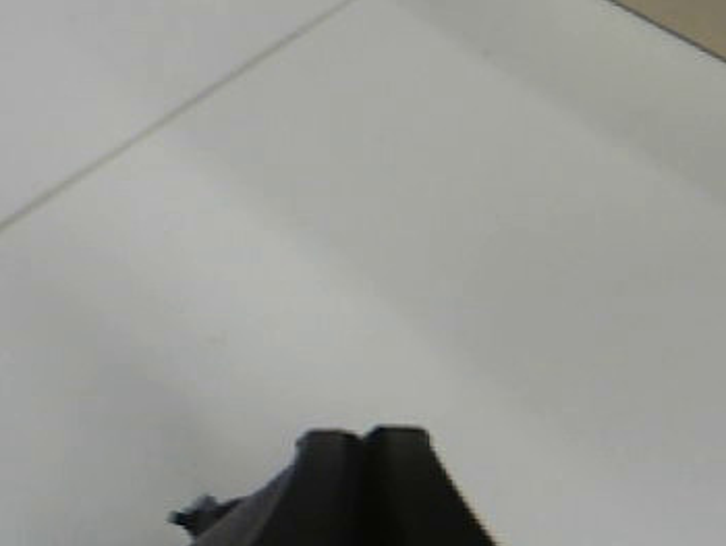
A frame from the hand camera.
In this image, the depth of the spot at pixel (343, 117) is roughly 0.548 metres.
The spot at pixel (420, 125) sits 0.544 metres from the camera.
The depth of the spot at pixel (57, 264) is 0.498 metres.
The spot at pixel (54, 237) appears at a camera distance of 0.506 metres.
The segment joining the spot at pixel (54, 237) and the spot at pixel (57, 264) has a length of 0.016 metres.
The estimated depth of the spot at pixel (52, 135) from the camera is 0.542 metres.
